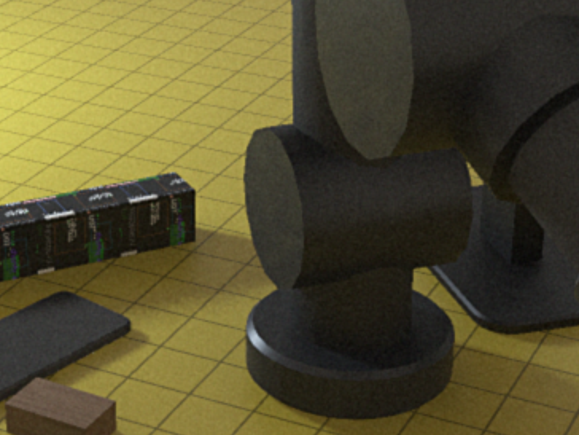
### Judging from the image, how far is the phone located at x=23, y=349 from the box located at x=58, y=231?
13 centimeters

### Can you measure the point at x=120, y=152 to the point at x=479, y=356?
43 centimeters

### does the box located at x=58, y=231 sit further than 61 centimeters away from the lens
yes

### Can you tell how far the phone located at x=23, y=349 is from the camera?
112 centimeters

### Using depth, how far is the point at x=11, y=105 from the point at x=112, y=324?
44 centimeters

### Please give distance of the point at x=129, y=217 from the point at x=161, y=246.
4 centimeters

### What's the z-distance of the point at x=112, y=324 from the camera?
115 centimeters

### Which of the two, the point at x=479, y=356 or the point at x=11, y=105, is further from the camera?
the point at x=11, y=105

